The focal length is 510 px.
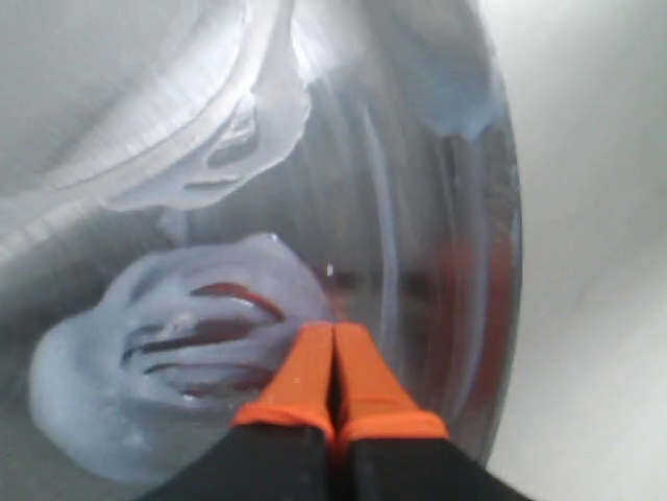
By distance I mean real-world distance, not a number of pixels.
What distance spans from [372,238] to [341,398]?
43 millimetres

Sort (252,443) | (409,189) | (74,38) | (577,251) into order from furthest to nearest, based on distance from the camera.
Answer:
(577,251) > (409,189) > (74,38) > (252,443)

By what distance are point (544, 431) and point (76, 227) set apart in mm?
141

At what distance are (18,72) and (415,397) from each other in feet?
0.376

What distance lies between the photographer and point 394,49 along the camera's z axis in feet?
0.385

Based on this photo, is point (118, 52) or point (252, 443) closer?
point (252, 443)

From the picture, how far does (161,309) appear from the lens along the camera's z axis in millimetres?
110

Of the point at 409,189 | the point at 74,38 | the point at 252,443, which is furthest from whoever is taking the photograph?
the point at 409,189

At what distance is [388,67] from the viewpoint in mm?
118

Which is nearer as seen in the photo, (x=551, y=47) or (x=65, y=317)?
(x=65, y=317)

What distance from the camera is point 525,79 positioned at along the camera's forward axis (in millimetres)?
135

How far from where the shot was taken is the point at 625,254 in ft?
0.516

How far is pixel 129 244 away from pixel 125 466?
4.8cm

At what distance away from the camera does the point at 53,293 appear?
0.103 metres

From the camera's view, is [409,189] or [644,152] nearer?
[409,189]

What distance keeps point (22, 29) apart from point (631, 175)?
0.517ft

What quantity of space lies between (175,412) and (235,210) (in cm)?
4.6

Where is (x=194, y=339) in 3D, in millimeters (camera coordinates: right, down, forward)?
(-30, 25, 113)

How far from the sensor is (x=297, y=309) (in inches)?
4.75

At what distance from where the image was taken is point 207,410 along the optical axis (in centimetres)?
11.6

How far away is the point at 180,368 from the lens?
4.46 inches

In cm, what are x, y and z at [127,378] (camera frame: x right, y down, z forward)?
(-4.3, 3.2, 11.0)

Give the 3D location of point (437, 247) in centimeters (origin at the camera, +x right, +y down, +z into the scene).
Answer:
(2.7, 0.5, 13.1)
